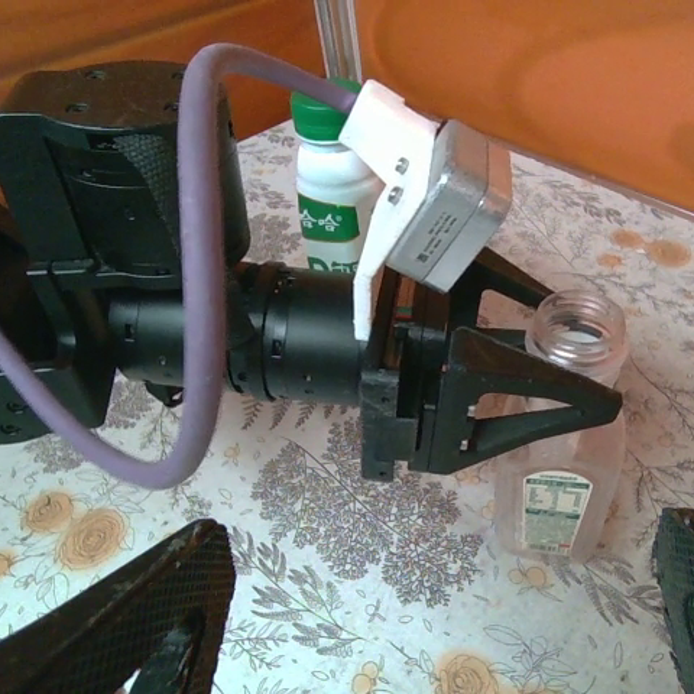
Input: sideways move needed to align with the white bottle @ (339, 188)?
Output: 5 centimetres to the left
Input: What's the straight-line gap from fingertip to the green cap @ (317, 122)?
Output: 25 centimetres
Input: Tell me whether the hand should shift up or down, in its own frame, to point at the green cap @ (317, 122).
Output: up
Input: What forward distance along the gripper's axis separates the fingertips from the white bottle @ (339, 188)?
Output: 24 centimetres
